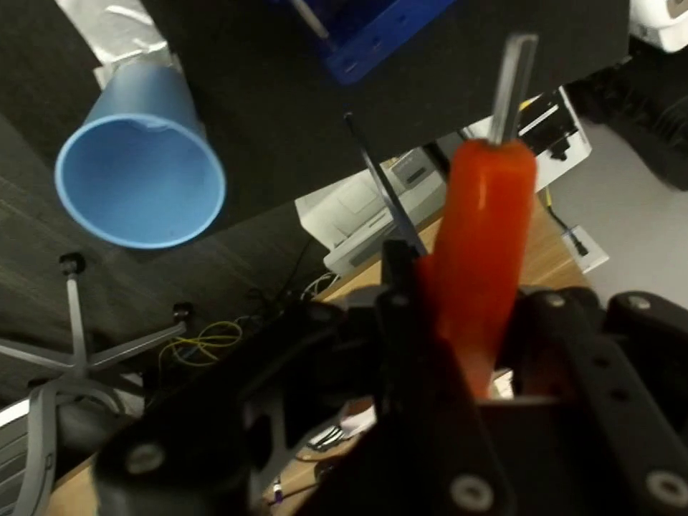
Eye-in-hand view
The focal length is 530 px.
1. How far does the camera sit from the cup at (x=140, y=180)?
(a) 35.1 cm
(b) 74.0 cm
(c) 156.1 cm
a
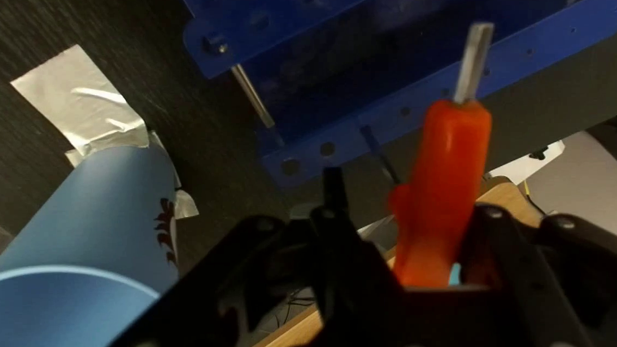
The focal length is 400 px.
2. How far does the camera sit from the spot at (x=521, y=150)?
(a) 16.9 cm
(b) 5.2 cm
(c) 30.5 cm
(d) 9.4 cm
c
